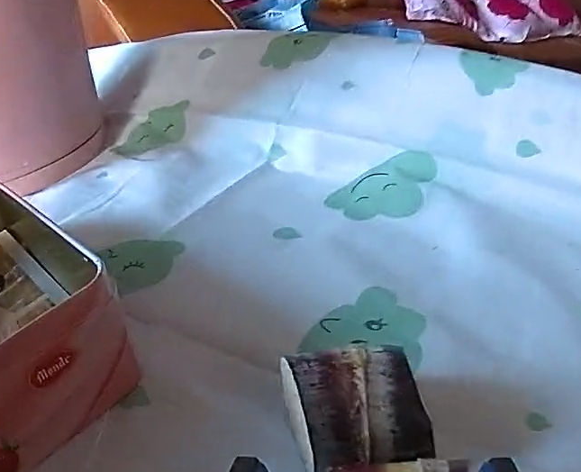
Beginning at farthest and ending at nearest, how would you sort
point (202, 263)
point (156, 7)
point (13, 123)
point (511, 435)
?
1. point (156, 7)
2. point (13, 123)
3. point (202, 263)
4. point (511, 435)

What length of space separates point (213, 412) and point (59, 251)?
0.302 feet

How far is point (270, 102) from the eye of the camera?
35.7 centimetres

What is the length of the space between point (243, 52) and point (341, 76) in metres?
0.081

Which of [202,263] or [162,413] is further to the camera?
[202,263]

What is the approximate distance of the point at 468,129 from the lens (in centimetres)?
30.6

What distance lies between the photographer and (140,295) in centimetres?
23.5

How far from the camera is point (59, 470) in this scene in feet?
0.535

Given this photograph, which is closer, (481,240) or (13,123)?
(481,240)

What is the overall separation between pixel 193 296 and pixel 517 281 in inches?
5.62

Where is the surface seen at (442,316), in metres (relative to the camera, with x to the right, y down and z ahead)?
(0.061, 0.032, 0.216)

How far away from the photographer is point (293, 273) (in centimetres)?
24.5

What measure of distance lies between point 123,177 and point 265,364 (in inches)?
7.18

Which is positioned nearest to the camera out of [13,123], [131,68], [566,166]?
[566,166]

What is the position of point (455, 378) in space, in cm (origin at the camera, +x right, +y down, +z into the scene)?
(5.9, 5.0, 18.6)

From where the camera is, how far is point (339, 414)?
0.459 feet

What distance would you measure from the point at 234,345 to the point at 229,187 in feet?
0.409

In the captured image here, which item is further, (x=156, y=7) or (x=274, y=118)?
(x=156, y=7)

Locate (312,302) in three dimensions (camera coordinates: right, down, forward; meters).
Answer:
(0.009, 0.027, 0.228)

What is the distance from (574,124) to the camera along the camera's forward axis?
0.929ft

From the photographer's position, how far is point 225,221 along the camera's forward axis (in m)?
0.283

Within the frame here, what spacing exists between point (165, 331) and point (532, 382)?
14.3cm

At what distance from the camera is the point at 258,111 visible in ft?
1.170
